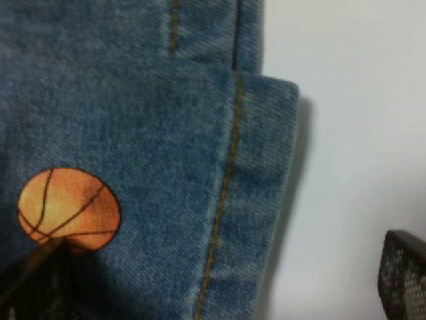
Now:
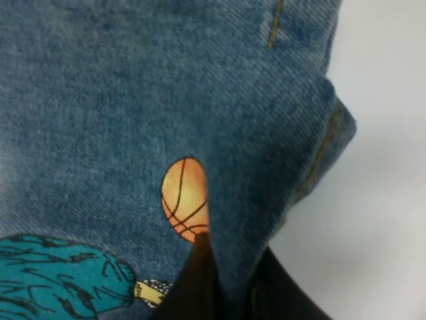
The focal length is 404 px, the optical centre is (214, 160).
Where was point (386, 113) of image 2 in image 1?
out of view
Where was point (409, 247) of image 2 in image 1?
out of view
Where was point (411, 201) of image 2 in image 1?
out of view
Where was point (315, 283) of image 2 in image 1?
out of view
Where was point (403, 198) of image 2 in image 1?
out of view
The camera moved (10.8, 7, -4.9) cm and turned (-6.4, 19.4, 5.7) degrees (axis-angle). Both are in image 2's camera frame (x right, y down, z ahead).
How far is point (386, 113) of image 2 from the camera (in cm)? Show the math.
Same point in image 1: out of view, so can't triangulate
Depth ≈ 26.1 cm
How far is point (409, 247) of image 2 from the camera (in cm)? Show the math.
Same point in image 1: out of view, so can't triangulate
Depth ≈ 29.7 cm
